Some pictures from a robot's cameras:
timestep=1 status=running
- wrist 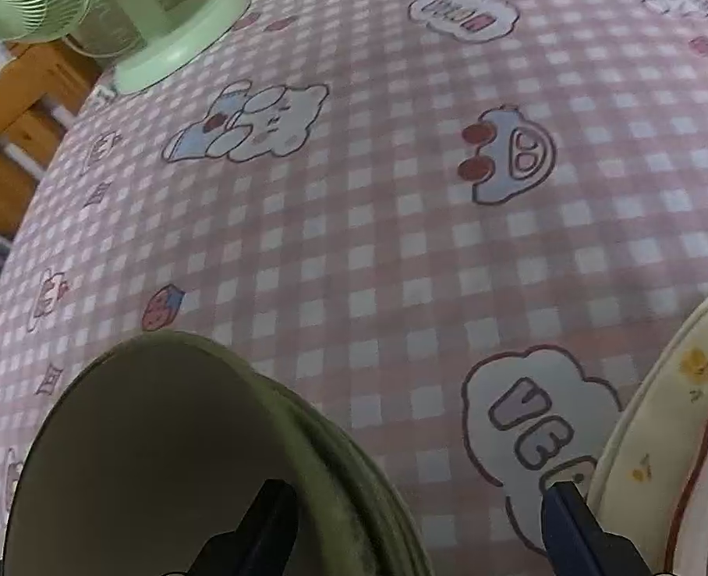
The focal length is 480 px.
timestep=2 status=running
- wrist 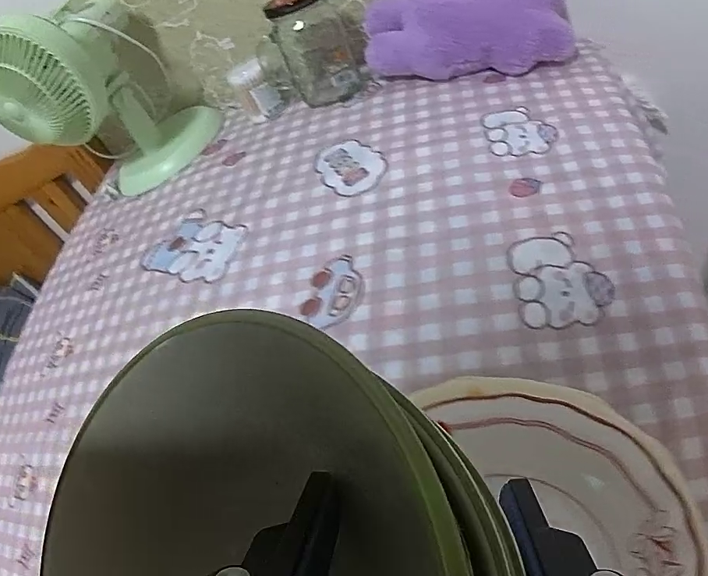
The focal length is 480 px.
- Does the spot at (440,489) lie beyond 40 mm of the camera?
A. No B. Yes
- B
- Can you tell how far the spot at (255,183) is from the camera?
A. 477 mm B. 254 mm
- A
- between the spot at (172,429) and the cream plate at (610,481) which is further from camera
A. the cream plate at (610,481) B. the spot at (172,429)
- A
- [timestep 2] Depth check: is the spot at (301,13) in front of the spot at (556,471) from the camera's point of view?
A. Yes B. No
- B
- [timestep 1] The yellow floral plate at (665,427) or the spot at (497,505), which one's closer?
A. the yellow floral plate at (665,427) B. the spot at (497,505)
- A
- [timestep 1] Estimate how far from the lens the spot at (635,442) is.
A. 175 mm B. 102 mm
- B
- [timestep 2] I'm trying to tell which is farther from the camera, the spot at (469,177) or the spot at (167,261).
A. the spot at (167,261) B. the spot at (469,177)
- A
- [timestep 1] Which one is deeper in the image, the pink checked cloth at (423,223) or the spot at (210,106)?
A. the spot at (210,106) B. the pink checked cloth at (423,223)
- A
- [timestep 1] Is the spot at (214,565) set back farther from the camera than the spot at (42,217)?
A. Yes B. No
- B
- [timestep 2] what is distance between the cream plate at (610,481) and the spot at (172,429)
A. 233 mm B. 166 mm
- B
